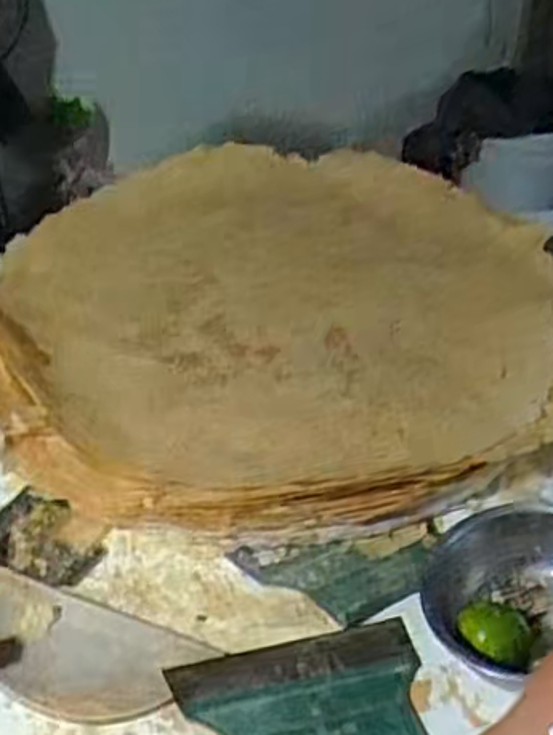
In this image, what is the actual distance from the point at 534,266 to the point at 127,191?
1.632 feet

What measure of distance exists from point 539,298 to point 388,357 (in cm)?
18.4

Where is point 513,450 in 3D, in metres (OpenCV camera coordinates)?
(0.216, 0.077, 0.834)

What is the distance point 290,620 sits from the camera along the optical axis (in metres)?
0.734

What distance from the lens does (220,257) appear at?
1076 millimetres

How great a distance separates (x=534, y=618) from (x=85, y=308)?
1.837 ft

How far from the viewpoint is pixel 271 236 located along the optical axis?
3.647 ft

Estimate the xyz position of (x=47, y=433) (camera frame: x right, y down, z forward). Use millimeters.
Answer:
(-213, 61, 836)

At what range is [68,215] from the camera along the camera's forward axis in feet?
3.615

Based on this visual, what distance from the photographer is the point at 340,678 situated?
2.252ft

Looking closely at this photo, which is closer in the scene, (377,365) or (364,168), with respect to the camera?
(377,365)

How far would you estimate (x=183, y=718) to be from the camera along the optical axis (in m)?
0.661

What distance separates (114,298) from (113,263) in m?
0.068

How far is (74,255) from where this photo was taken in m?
1.075

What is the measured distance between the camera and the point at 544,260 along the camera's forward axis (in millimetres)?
1055

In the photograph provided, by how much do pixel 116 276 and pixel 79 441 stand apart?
0.277m

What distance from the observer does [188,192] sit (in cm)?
114.8

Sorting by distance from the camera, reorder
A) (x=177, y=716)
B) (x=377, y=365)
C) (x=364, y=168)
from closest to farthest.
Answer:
1. (x=177, y=716)
2. (x=377, y=365)
3. (x=364, y=168)

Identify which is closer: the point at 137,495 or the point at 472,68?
the point at 137,495

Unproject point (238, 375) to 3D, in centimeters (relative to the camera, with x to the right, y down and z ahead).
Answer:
(-3.9, 0.9, 91.4)

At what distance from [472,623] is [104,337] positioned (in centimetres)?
48.4

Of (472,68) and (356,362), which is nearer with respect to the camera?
(356,362)

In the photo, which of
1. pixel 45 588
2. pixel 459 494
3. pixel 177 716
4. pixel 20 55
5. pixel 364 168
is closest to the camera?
pixel 177 716
